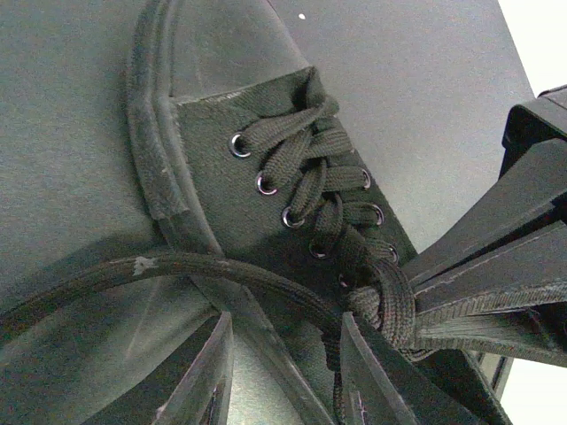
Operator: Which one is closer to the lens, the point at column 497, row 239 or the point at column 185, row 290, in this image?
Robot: the point at column 497, row 239
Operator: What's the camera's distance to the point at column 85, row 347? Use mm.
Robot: 113 mm
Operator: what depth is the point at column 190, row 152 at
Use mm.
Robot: 116 mm
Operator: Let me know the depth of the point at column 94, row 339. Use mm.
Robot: 115 mm
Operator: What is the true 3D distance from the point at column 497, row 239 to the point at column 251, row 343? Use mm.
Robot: 98 mm
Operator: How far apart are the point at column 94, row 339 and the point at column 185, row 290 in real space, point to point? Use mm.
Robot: 35 mm
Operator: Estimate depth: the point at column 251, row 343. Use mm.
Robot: 143 mm
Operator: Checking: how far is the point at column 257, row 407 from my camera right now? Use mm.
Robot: 146 mm
